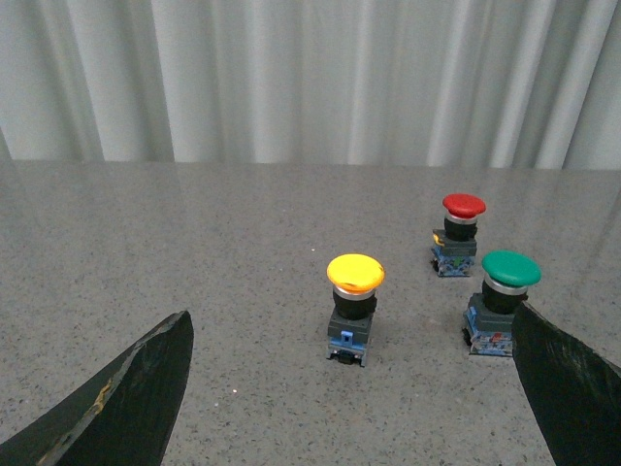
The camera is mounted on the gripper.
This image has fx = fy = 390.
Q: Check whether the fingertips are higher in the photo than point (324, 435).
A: yes
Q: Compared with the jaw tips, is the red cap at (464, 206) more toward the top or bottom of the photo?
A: top
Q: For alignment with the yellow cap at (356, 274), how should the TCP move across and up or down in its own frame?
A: 23 mm to the right, then 82 mm down
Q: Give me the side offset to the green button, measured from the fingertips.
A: 130 mm to the right
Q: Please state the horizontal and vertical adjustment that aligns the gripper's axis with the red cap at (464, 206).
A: 133 mm to the right, then 82 mm down
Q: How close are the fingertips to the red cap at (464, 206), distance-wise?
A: 290 mm
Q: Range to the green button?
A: 268 mm
